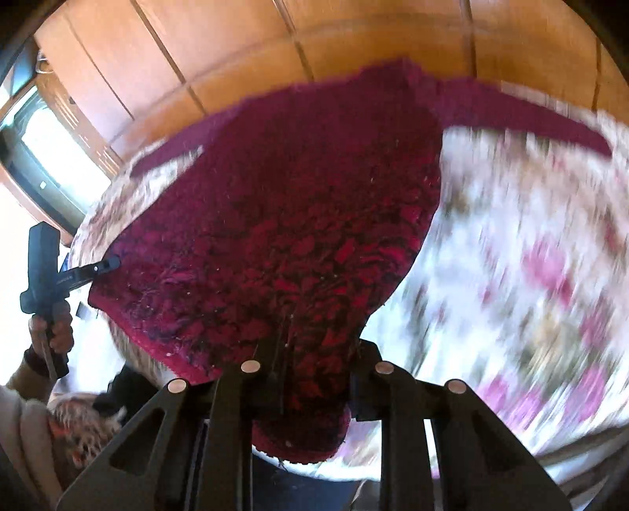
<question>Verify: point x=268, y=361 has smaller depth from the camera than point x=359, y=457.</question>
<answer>Yes</answer>
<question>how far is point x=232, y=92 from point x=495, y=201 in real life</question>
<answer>About 28.3 inches</answer>
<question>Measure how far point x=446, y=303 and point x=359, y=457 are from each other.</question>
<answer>About 5.5 inches</answer>
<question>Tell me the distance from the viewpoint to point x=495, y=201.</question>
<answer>About 7.5 inches</answer>
